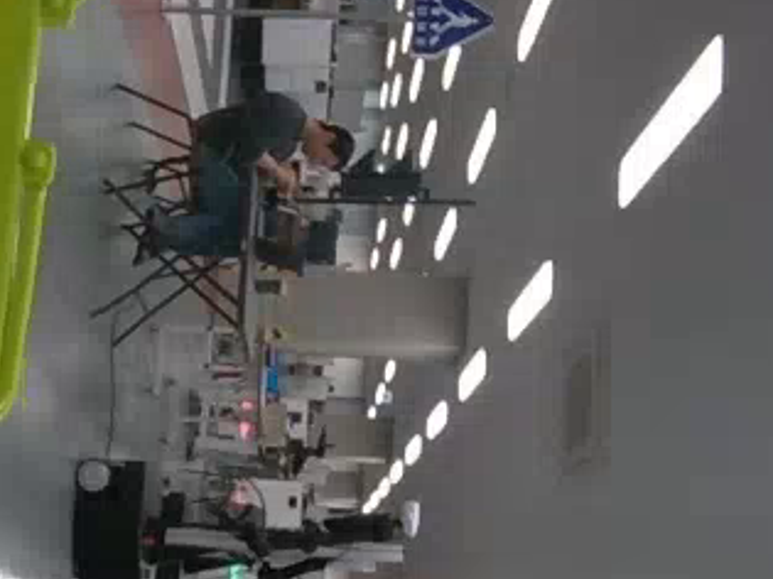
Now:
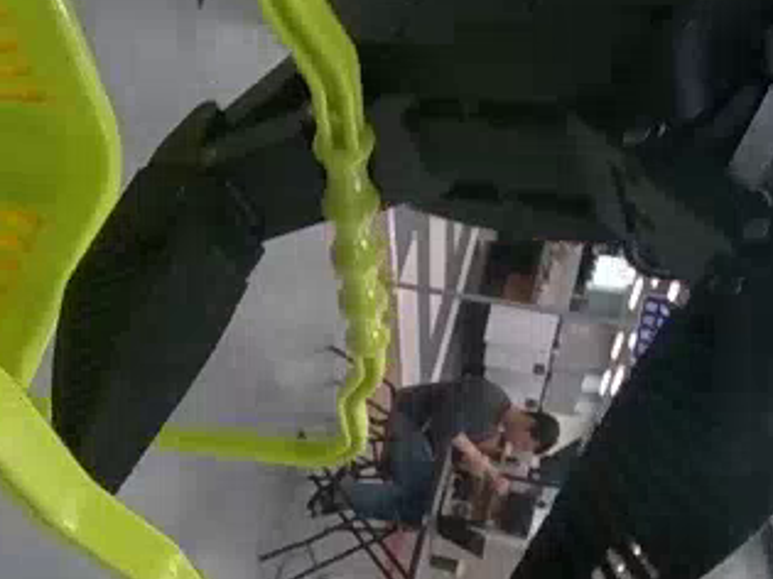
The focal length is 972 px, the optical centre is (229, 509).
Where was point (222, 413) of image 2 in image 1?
hidden
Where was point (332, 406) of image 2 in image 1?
[130, 149]
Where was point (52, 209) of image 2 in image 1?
out of view
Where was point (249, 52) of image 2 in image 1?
out of view
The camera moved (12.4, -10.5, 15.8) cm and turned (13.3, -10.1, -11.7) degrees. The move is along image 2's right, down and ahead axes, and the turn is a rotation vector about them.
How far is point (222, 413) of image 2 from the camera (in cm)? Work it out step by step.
Same point in image 1: hidden, so can't triangulate
Depth ≈ 361.9 cm
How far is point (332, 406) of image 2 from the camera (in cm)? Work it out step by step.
Same point in image 1: (130, 149)
Lens distortion: small
Corrected for the turn = (130, 149) rotated by (-13.3, 10.1, 11.7) degrees = (351, 393)
Disparity in x = 351 − 332 = 19 px
Pixels from centre = 351 − 229 = 122 px
Depth = (focal length × move right − pixels from centre × move ahead) / disparity = (972 × 12.4 − 122 × 15.8) / 19 = (12052.8 − 1927.6) / 19 = 10125.2 / 19 = 532.9 cm
